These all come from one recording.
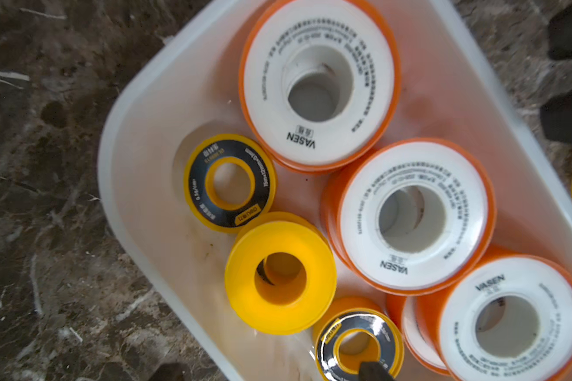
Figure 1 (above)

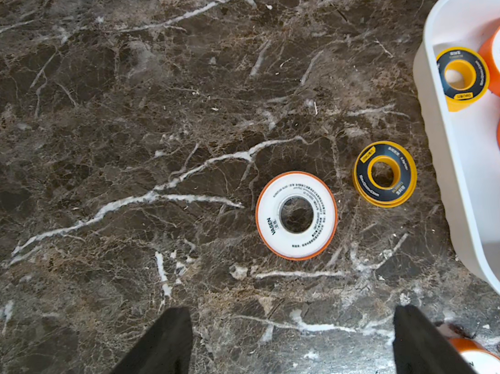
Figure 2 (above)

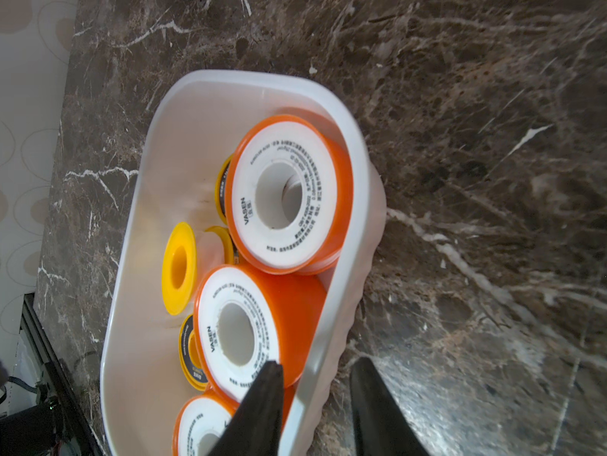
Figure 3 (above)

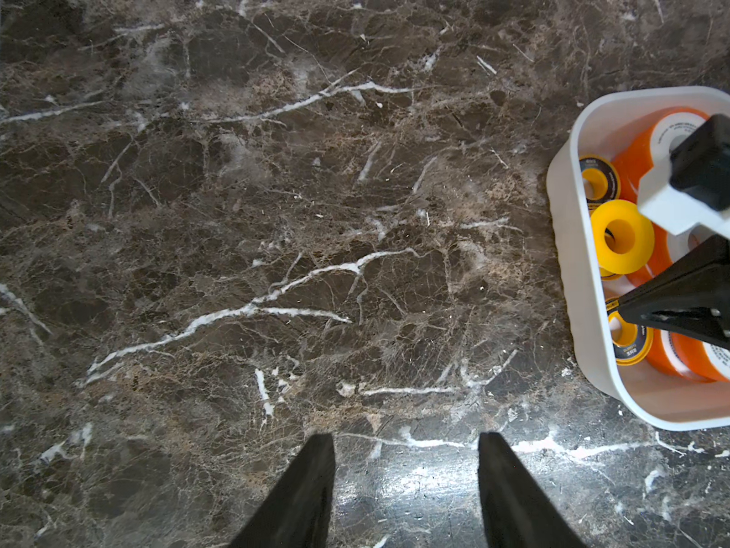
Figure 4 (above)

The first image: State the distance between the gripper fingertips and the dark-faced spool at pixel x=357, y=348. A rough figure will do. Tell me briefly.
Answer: It measures 12 centimetres.
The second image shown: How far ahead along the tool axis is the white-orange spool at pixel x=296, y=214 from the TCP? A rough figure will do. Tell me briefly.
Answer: Close to 17 centimetres.
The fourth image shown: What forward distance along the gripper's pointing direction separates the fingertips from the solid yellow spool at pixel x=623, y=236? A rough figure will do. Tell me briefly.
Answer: 19 centimetres in the pointing direction.
